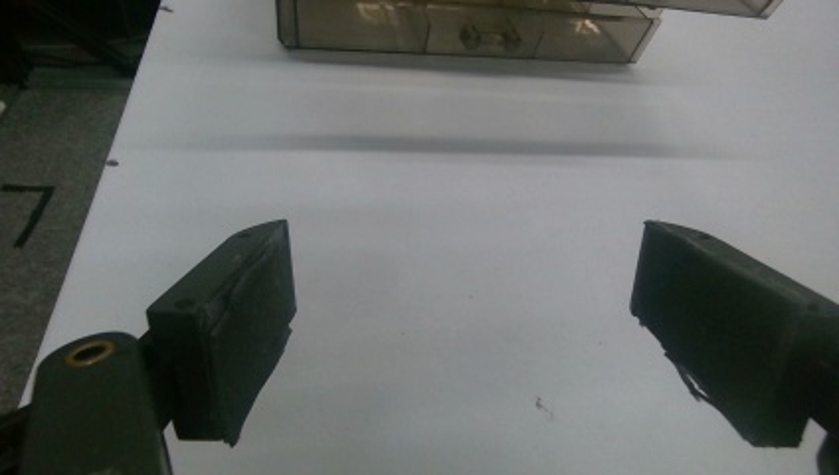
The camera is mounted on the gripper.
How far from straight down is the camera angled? approx. 39 degrees
